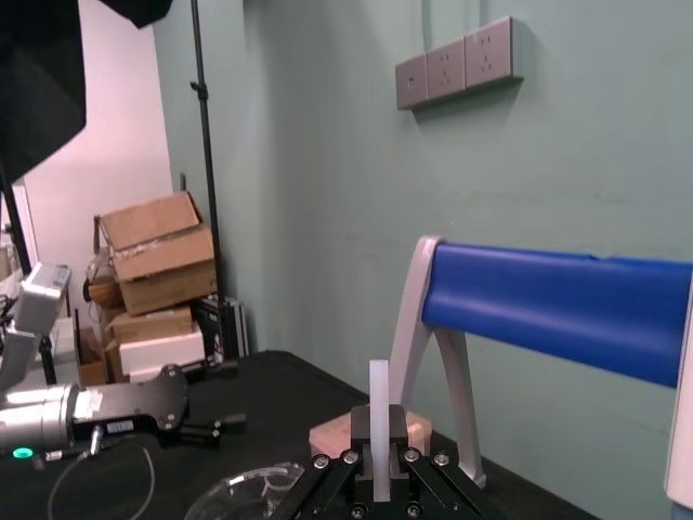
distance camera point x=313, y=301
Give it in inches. 52.6 in
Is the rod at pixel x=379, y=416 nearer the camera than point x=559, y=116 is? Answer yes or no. yes
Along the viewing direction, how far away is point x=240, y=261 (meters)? 1.798 m
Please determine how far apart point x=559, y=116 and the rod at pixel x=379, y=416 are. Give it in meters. 0.640 m
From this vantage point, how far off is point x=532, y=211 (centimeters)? 69.8 cm
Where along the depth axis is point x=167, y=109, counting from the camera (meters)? 2.392 m
